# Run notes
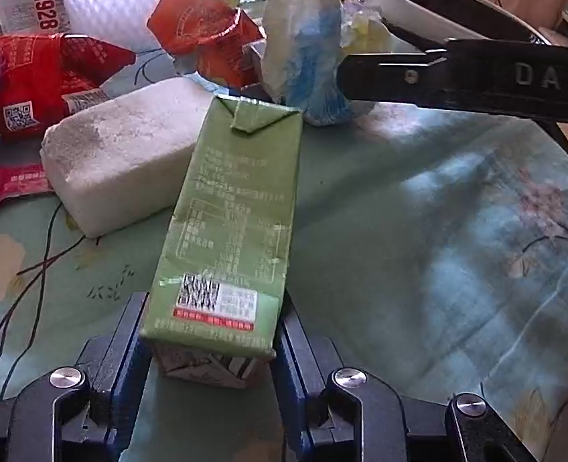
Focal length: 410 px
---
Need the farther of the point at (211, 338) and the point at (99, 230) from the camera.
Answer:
the point at (99, 230)
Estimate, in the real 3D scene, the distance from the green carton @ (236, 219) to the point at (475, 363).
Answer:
10.9 cm
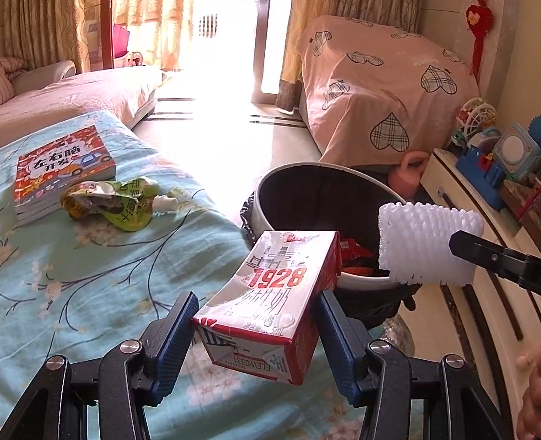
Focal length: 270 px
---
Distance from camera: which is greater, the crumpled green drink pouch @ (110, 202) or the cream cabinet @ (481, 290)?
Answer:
the cream cabinet
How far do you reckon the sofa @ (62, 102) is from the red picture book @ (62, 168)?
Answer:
111.7 cm
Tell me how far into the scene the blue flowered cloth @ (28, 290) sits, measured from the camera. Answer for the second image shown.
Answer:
18.3 cm
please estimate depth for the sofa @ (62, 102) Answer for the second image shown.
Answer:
95.4 cm
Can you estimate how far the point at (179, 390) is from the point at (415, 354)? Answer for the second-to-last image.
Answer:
8.4 cm
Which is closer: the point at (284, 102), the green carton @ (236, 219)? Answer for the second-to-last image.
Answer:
the green carton @ (236, 219)
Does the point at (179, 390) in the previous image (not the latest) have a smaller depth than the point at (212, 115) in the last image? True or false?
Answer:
true
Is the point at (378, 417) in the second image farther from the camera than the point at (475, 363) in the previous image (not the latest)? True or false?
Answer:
false
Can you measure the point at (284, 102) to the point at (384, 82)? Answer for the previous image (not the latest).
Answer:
6.0 cm
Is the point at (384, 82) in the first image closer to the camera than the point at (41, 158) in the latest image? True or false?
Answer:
true
